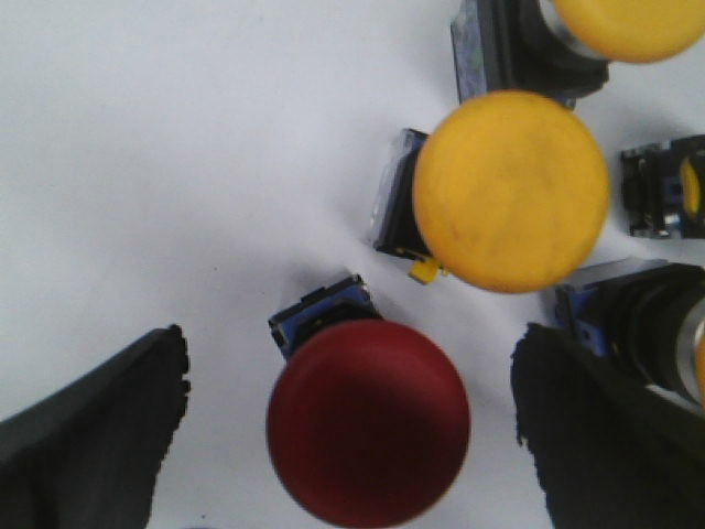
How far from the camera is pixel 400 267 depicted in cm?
17.8

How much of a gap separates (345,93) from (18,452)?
0.138 metres

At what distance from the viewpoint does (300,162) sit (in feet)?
0.570

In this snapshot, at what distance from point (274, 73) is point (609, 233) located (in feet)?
0.408

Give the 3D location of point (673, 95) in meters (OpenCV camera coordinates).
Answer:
(0.110, -0.050, 0.188)

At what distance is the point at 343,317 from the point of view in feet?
0.510

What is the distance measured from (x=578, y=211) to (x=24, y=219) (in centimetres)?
15.5

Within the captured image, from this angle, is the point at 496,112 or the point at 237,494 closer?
the point at 496,112

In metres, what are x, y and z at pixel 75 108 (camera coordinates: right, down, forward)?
(-0.085, -0.040, 0.166)

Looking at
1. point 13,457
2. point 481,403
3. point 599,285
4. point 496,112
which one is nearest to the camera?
point 13,457

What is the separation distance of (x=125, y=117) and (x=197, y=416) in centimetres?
9.6

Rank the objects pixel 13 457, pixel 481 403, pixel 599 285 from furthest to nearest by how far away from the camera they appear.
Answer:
pixel 481 403 → pixel 599 285 → pixel 13 457

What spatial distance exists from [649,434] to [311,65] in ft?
0.463

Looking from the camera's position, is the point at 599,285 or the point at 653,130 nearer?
the point at 599,285

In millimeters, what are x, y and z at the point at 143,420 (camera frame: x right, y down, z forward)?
(-37, 32, 96)

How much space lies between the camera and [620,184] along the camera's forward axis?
7.32 inches

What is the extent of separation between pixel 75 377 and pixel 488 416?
13.3cm

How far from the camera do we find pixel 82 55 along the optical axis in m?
0.166

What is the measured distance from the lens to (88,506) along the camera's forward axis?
0.075 meters

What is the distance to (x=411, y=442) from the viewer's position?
10.1cm

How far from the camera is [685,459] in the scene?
6.6cm

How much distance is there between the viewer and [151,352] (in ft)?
0.336

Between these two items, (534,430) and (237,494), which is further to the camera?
(237,494)
